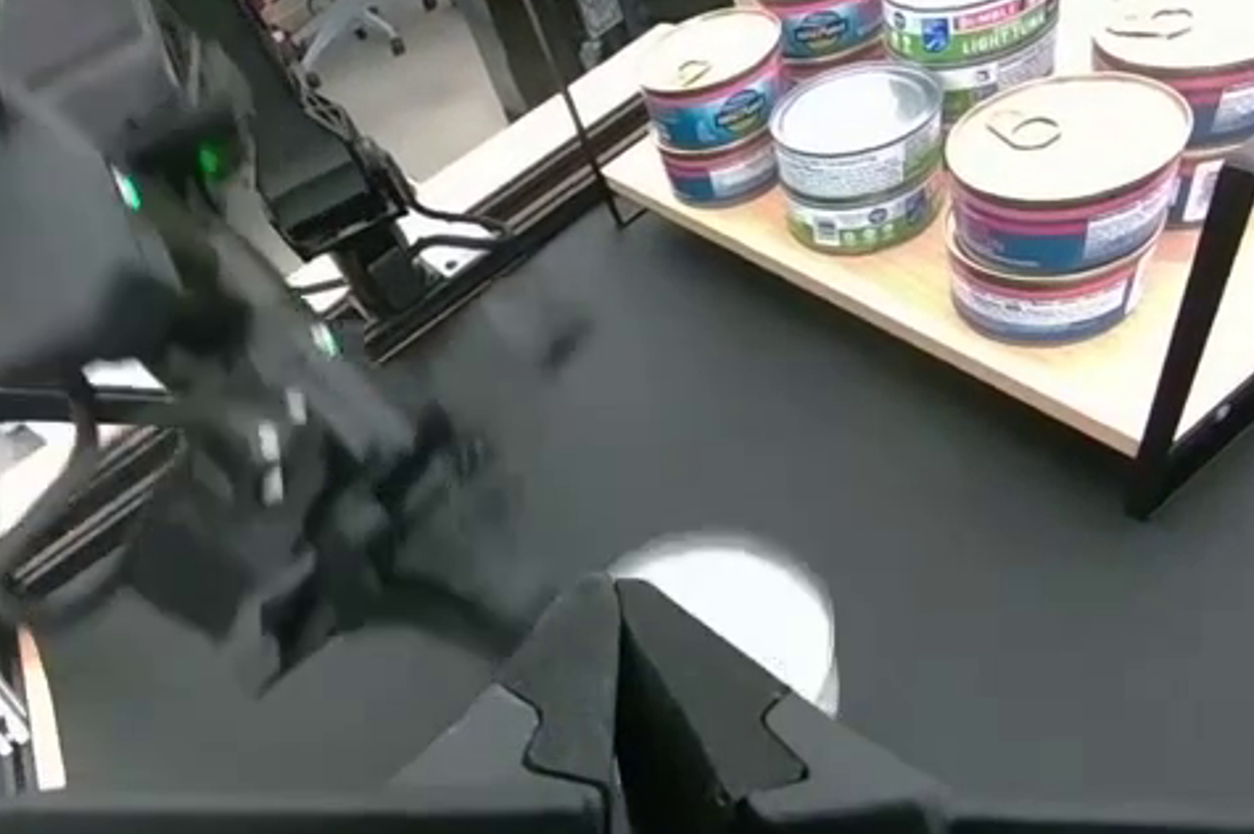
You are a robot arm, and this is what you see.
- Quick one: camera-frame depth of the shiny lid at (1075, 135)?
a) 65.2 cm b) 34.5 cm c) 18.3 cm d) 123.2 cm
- b
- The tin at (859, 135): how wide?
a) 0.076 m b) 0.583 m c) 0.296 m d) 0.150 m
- a
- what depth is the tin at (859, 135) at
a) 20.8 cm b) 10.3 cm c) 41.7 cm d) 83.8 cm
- c
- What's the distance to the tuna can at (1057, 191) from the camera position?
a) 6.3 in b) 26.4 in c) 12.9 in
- c
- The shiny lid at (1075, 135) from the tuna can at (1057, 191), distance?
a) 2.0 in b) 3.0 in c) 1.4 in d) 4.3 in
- c
